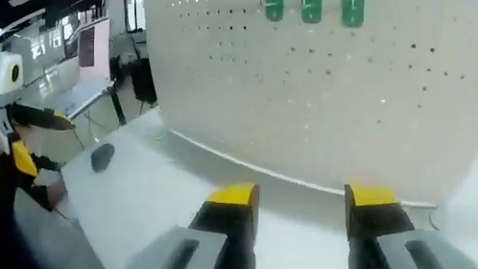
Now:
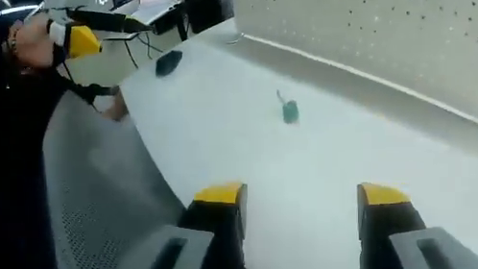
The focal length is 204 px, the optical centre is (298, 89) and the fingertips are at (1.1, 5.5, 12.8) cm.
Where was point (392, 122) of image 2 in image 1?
[322, 232]
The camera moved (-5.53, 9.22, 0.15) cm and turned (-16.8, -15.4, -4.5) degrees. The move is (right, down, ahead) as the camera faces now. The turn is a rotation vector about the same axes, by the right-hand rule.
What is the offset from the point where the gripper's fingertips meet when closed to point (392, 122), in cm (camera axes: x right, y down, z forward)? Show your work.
In image 1: (322, 232)
Lens distortion: too large to triangulate
Estimated depth ~ 30.3 cm
Right of the camera ~ 15.1 cm
Down from the camera ~ 5.3 cm
Offset = (right, down, depth) - fingertips = (15.1, 5.3, 30.3) - (1.1, 5.5, 12.8) = (14.0, -0.2, 17.5) cm
If I closed now, would that point be between the fingertips? no
